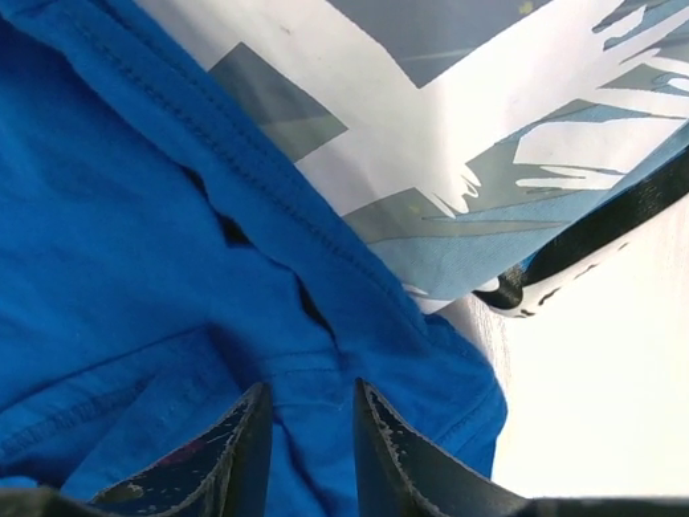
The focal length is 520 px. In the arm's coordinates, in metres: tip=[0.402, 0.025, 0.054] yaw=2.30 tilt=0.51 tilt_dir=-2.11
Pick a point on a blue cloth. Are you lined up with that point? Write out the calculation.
Blue cloth: at (89, 310)
Spot straight below the gripper: (326, 354)
Gap right in the image ≈ -0.086 m
Gap up in the image ≈ 0.009 m
Image right, in the arm's axes = (cos(yaw), sin(yaw)) = (cos(2.30), sin(2.30)) = (-0.666, 0.746)
Image up, in the arm's axes = (-sin(yaw), cos(yaw)) = (-0.746, -0.666)
Move = gap right * image right + gap up * image up = -0.086 * (-0.666, 0.746) + 0.009 * (-0.746, -0.666) = (0.051, -0.070) m
Goal = tip + move = (0.402, 0.025) + (0.051, -0.070) = (0.453, -0.045) m
Length of the move = sqrt(0.051^2 + (-0.070)^2) = 0.087 m
Lined up (within 0.02 m)? 0.087 >= 0.02, so no
